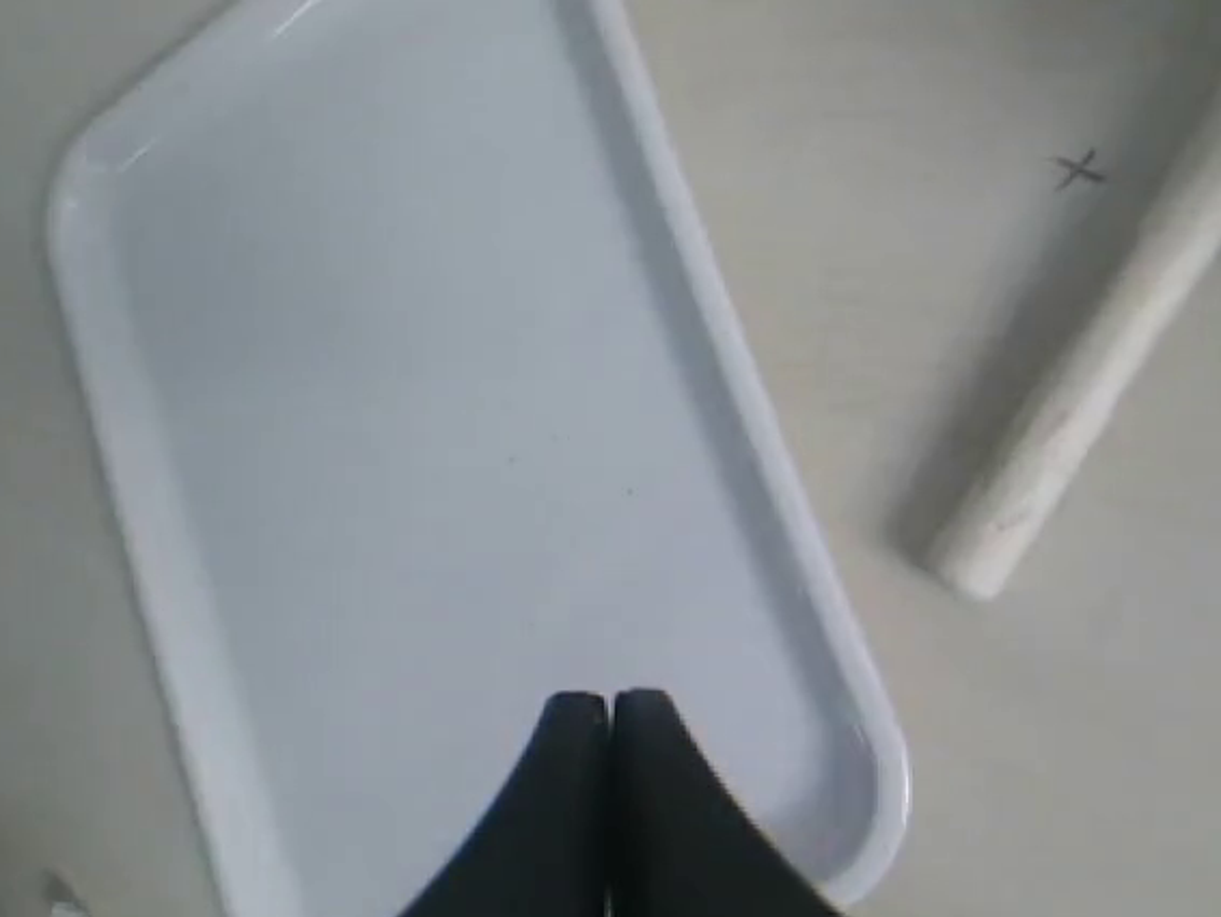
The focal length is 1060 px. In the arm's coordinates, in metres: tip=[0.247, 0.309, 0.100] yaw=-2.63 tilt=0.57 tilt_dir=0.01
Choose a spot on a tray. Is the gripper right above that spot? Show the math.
Tray: at (447, 464)
Where the gripper would land: (866, 598)
Error right in the picture: about -0.107 m
Error up in the picture: about 0.021 m
Picture right, in the arm's axes = (cos(yaw), sin(yaw)) = (cos(-2.63), sin(-2.63)) = (-0.872, -0.490)
Picture up, in the arm's axes = (-sin(yaw), cos(yaw)) = (0.490, -0.872)
Move = error right * picture right + error up * picture up = -0.107 * (-0.872, -0.490) + 0.021 * (0.490, -0.872) = (0.104, 0.034) m
Goal = tip + move = (0.247, 0.309) + (0.104, 0.034) = (0.351, 0.343) m
Length of the move = sqrt(0.104^2 + 0.034^2) = 0.109 m
Lined up (within 0.02 m)? 0.109 >= 0.02, so no
